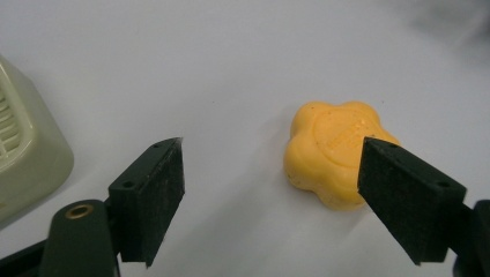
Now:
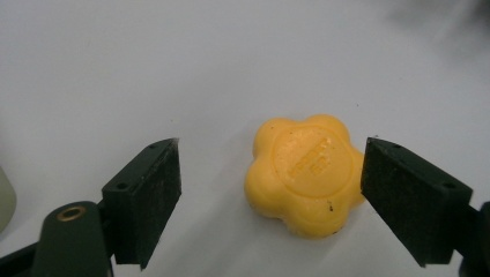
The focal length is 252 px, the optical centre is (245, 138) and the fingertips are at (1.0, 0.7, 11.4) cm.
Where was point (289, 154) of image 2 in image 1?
[328, 130]
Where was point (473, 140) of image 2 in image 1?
out of view
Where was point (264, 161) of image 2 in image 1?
[305, 134]
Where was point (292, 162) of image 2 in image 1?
[330, 137]
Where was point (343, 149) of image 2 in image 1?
[376, 130]
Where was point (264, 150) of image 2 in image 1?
[305, 126]
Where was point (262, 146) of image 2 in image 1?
[303, 122]
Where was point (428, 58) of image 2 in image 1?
[447, 63]
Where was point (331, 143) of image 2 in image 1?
[365, 124]
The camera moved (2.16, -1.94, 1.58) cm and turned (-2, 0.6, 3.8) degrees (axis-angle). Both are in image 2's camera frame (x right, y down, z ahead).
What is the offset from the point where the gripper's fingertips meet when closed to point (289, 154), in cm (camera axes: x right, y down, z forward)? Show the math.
Same point in image 1: (328, 130)
Lens distortion: small
Without the rotation = (328, 130) rotated by (2, -0.6, -3.8) degrees = (324, 116)
Shift in y = 116 − 154 = -38 px
Pixels from centre = 116 − 138 = -22 px
Depth = (focal length × move down − pixels from centre × move ahead) ÷ shift = (252 × (-1.94) − (-22) × 1.58) ÷ (-38) = (-488.88 − (-34.76)) ÷ (-38) = -454.12 ÷ (-38) = 12.0 cm
Right of the camera = (x − centre x) × depth ÷ focal length = (289 − 245) × 12.0 ÷ 252 = 2.1 cm
Down from the camera = (y − centre y) × depth ÷ focal length = (154 − 138) × 12.0 ÷ 252 = 0.8 cm
Offset = (right, down, depth) − fingertips = (2.1, 0.8, 12.0) − (1.0, 0.7, 11.4) = (1.1, 0.1, 0.6) cm
Is that point where the fingertips would close? maybe
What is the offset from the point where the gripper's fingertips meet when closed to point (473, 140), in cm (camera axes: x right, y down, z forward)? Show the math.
Same point in image 1: out of view, so can't triangulate
Depth by eye ≈ 16.2 cm
Right of the camera = (x − centre x) × depth ÷ focal length = (473 − 245) × 16.2 ÷ 252 = 14.7 cm
Down from the camera = (y − centre y) × depth ÷ focal length = (140 − 138) × 16.2 ÷ 252 = 0.1 cm
Offset = (right, down, depth) − fingertips = (14.7, 0.1, 16.2) − (1.0, 0.7, 11.4) = (13.7, -0.6, 4.8) cm
Is that point where the fingertips would close? no
